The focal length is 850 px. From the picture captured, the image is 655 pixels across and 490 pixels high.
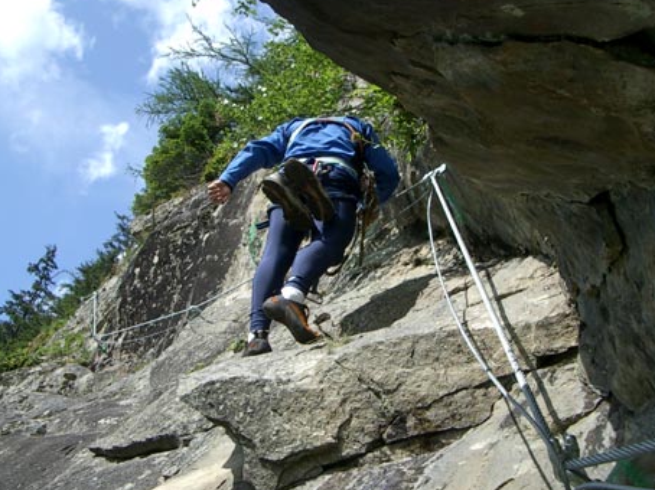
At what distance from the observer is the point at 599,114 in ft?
7.15

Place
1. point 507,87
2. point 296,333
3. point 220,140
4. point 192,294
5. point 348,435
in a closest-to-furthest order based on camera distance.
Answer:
1. point 507,87
2. point 348,435
3. point 296,333
4. point 192,294
5. point 220,140

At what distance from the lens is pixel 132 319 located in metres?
11.2

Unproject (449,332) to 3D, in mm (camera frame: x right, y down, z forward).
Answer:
(553, 396, 3913)

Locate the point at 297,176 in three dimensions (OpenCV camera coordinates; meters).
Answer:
(-0.17, -0.40, 4.99)

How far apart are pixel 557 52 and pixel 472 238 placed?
347cm

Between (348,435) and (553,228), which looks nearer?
(553,228)

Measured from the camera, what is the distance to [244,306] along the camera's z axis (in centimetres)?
844

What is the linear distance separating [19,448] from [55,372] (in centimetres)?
390

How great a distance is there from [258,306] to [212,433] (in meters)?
0.80

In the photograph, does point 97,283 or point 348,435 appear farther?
point 97,283

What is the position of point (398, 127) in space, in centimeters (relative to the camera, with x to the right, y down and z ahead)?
(52, -86, 623)

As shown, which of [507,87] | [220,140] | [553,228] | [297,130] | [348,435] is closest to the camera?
[507,87]

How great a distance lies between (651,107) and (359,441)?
82.7 inches

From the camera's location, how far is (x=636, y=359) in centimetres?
285

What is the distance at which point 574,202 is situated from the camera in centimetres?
275

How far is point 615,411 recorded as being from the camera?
10.1ft

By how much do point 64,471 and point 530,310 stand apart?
10.9 feet

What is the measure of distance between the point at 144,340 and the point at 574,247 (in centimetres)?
828

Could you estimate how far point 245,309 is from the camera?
27.3ft

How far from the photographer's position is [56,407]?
27.9 feet

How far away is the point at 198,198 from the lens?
499 inches

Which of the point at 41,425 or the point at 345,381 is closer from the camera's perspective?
the point at 345,381
